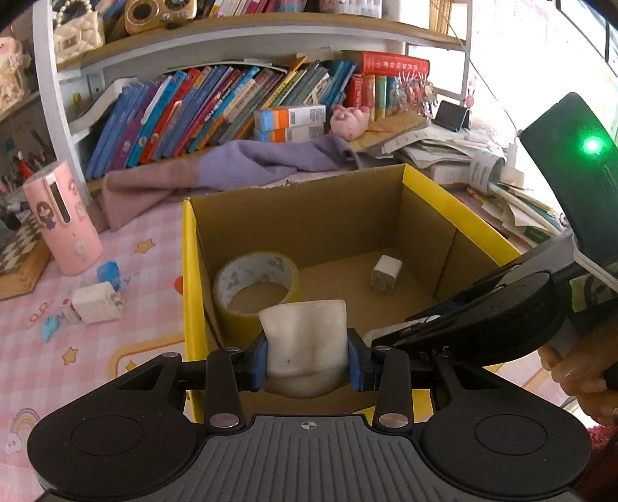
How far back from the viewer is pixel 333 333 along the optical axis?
132mm

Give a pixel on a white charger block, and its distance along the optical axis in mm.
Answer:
(94, 307), 264 mm

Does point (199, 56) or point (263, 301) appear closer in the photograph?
point (263, 301)

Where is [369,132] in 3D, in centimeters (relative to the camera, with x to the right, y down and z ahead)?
(13.3, -30.4, 59.6)

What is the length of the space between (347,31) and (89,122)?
62.0 centimetres

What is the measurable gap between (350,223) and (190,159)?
0.33 m

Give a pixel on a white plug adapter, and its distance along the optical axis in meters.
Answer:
(386, 272), 0.308 meters

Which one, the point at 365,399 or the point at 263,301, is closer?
the point at 365,399

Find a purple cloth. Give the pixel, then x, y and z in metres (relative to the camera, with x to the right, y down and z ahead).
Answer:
[247, 162], at (-0.118, -0.194, 0.508)

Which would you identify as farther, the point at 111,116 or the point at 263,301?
the point at 111,116

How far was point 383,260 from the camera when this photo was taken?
0.32 metres

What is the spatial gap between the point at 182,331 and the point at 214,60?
0.70 metres

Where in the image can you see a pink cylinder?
(62, 222)

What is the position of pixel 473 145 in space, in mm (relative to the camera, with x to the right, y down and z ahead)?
(338, -252, 492)

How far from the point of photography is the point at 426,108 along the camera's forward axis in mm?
617

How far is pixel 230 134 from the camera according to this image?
0.59m

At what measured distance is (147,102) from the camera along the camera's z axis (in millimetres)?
472

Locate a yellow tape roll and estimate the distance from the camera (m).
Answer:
[257, 286], 0.322 m

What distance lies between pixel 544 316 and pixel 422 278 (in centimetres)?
24.7

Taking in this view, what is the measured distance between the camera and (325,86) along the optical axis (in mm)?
583

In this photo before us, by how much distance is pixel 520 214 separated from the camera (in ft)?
1.27

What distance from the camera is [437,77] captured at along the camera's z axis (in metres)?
0.67
